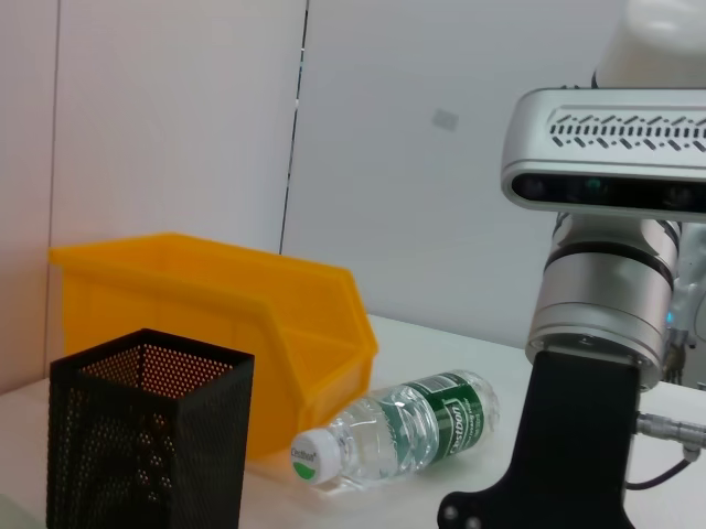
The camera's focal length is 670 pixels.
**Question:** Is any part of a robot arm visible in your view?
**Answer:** Yes, part of a robot arm is visible.

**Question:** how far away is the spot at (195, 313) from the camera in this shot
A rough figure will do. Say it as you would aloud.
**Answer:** Forty-five centimetres.

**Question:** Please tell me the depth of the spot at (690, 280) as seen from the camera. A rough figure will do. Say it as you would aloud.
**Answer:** Two hundred nineteen centimetres.

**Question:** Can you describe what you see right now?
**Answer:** I see a black mesh holder, a yellow-orange plastic bin and a clear bottle with a green label lying on its side, with a silver and black robot arm on the right and pale panels behind.

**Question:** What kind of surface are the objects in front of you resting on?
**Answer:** They are resting on a plain white surface.

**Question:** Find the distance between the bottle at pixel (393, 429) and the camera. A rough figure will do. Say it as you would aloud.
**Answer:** Forty-four centimetres.

